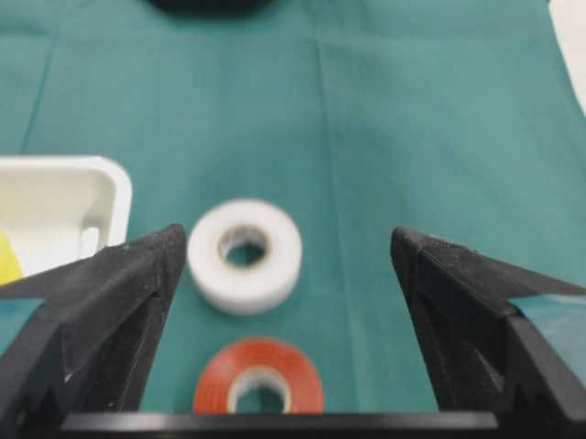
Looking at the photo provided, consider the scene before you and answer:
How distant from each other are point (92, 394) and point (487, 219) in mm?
367

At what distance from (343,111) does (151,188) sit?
17.4 cm

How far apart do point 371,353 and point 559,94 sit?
1.016 ft

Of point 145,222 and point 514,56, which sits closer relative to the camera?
point 145,222

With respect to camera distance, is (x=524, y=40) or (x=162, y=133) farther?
(x=524, y=40)

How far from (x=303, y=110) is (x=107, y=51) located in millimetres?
188

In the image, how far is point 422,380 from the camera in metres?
0.361

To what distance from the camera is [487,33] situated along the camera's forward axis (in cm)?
56.1

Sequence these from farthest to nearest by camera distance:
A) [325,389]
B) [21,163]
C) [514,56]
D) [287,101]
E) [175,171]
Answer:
1. [514,56]
2. [287,101]
3. [175,171]
4. [21,163]
5. [325,389]

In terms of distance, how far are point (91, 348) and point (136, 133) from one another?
0.389m

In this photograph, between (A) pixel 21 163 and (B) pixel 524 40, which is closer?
(A) pixel 21 163

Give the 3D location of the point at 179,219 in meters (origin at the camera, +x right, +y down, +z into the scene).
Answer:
(-0.076, 0.004, 0.423)

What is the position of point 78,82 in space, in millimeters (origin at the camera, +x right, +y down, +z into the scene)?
(-177, -114, 500)

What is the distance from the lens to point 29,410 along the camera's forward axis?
8.5 centimetres

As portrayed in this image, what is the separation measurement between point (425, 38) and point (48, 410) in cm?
53.3

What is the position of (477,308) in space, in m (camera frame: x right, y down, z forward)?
(0.037, 0.018, 0.111)

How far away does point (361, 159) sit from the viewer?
18.22 inches

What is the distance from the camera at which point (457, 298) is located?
0.395 feet

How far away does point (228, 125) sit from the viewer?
478 mm

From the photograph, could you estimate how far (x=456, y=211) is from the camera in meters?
0.437

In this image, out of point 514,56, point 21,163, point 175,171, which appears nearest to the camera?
point 21,163

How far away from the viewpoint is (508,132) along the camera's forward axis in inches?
19.18

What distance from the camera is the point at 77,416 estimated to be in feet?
0.313
